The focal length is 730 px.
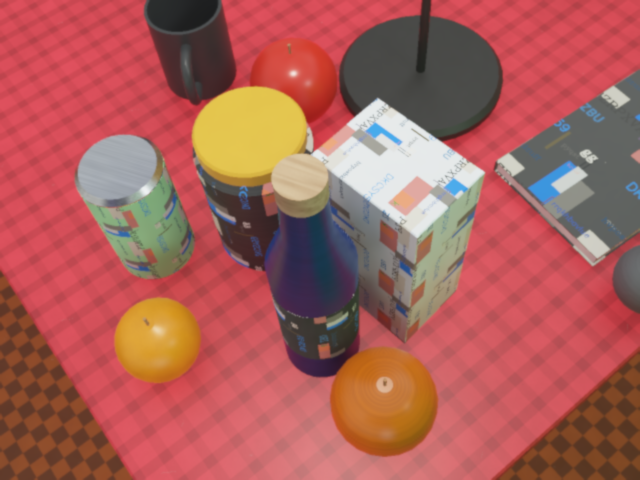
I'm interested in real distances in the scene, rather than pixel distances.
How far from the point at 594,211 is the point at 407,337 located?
7.73 inches

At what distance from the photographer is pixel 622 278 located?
0.553 meters

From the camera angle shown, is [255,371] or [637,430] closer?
[255,371]

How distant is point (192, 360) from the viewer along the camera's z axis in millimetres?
551

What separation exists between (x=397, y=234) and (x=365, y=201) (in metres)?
0.029

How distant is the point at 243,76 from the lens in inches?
28.76

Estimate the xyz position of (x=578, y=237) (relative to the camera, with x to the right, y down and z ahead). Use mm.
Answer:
(214, -2, 601)

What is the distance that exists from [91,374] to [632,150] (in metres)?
0.500

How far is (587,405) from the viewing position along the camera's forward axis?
1.165 metres

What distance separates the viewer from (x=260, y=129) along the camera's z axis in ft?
1.693

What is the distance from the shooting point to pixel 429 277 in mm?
509

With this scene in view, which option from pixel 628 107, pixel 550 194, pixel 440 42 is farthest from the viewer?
pixel 440 42

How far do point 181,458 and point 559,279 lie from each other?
0.333 meters

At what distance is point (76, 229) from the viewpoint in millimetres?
650

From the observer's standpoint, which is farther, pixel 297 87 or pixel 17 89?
pixel 17 89

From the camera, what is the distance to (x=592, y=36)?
2.399ft

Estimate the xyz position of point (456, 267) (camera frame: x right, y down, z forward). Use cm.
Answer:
(10.3, 2.1, 55.0)

